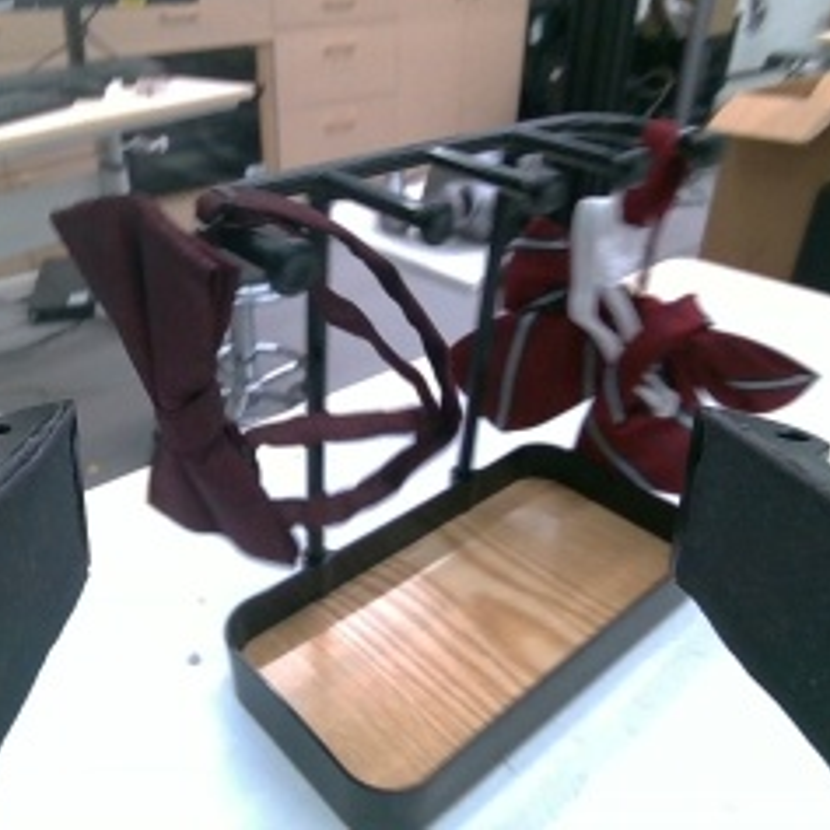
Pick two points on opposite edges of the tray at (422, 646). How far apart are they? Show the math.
True size: about 10.3 cm
Opposite edges: (390, 527), (550, 713)
Size in pixels = sqrt((550 - 390)^2 + (713 - 527)^2) = 245 px
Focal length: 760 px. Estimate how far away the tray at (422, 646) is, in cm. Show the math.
Distance = focal length * true size / size in pixels = 760 * 10.3 / 245 = 32.0 cm
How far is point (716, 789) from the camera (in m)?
0.256
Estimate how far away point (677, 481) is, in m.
0.353
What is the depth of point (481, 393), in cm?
33.7
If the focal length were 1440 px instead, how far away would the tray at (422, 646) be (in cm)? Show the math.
Distance = focal length * true size / size in pixels = 1440 * 10.3 / 245 = 60.5 cm
